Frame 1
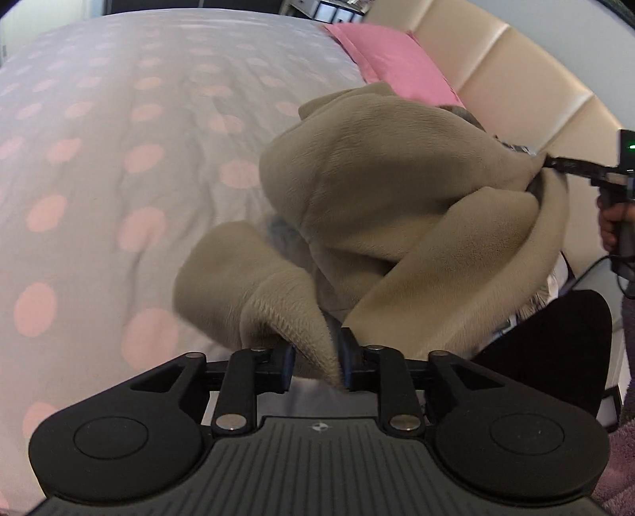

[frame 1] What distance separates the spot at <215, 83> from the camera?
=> 58.2 cm
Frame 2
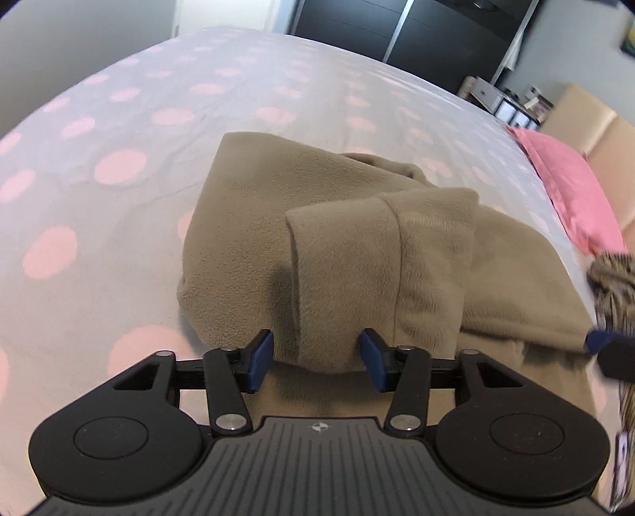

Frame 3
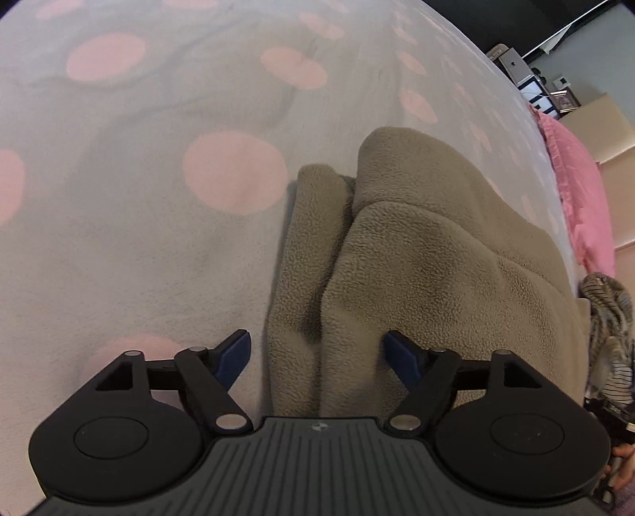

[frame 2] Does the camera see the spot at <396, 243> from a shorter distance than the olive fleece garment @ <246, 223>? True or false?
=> True
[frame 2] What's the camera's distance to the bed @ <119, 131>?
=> 35.5 cm
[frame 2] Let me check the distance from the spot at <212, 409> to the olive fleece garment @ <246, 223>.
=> 15.0 cm
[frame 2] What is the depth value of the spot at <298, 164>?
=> 25.0 cm
